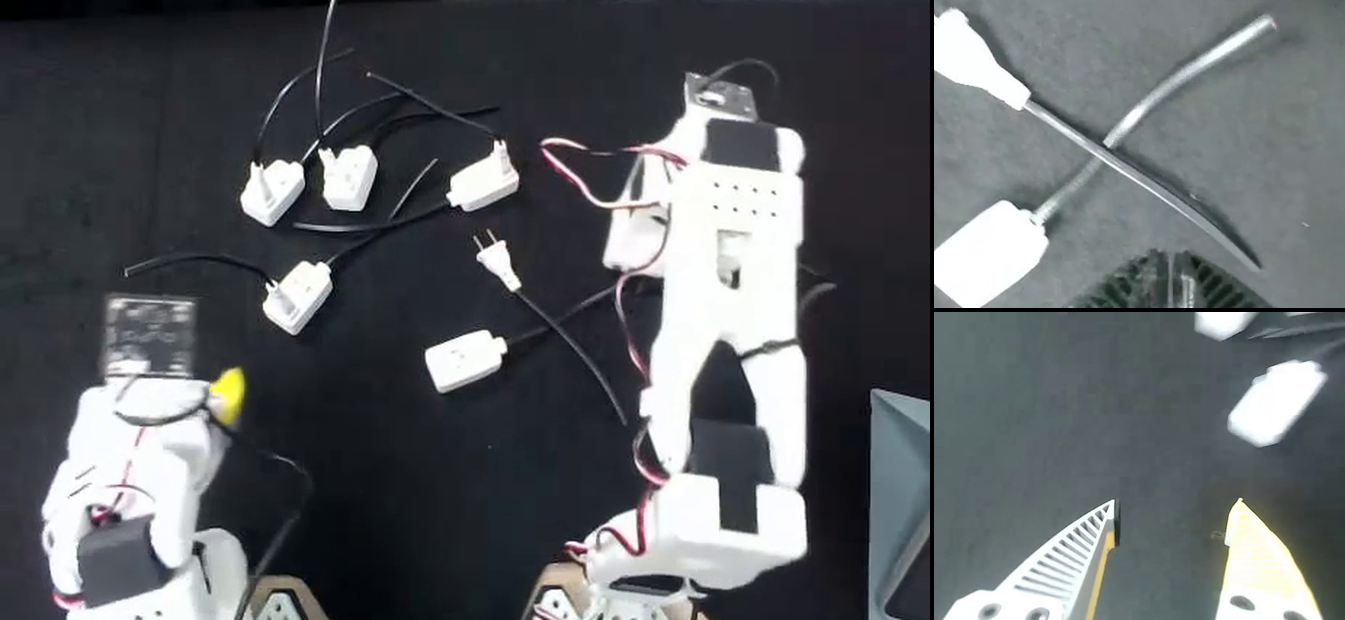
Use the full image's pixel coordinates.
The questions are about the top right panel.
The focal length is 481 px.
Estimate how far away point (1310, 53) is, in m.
0.184
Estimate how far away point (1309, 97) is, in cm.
19.1
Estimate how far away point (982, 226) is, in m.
0.223
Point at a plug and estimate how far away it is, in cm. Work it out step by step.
Pixel: (958, 43)
Opposite edges: (949, 79), (971, 27)
Size in pixels = √((971 - 949)² + (79 - 27)²) = 56 px
Actual size ≈ 2.3 cm
Distance = focal length · actual size / size in pixels = 481 · 2.3 / 56 = 19.8 cm
